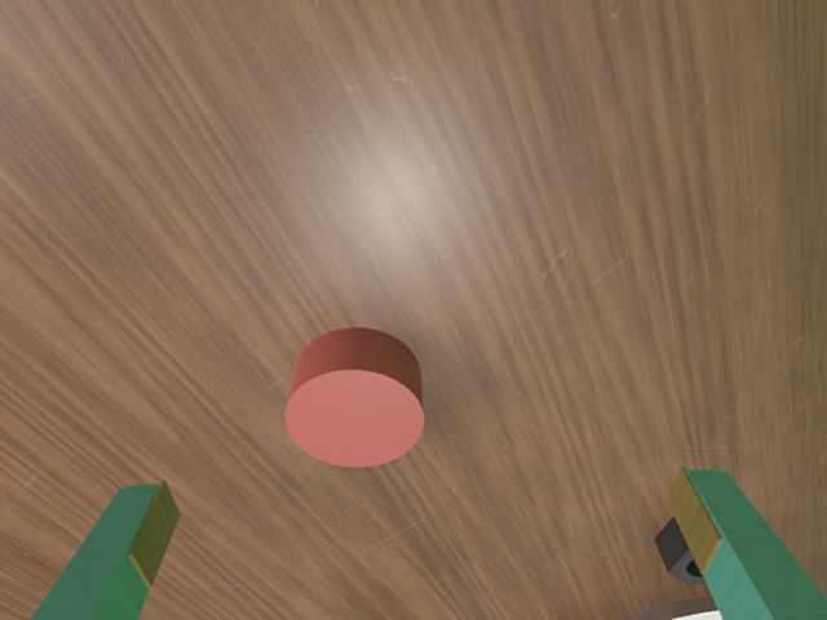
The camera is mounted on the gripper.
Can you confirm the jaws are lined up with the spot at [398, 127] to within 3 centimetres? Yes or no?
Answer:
No
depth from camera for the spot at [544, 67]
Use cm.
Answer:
13.7 centimetres
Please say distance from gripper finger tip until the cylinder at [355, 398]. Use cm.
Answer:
7.8 centimetres
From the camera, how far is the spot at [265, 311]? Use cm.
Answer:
17.8 centimetres
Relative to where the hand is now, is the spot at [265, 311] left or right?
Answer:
Left
